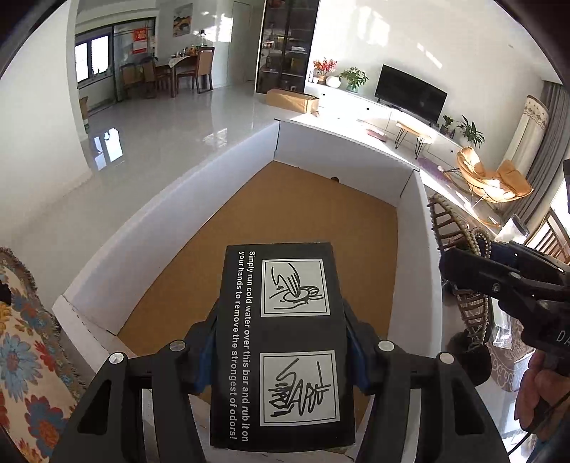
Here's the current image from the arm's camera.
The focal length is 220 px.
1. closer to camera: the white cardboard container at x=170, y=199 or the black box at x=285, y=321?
the black box
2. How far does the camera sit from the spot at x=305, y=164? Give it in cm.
around 40.0 centimetres
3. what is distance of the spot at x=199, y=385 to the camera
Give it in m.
around 0.062 metres
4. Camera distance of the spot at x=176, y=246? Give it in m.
around 0.246 metres
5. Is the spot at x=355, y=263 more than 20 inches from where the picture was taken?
no
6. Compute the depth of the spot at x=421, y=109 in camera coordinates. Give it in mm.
around 1564 millimetres
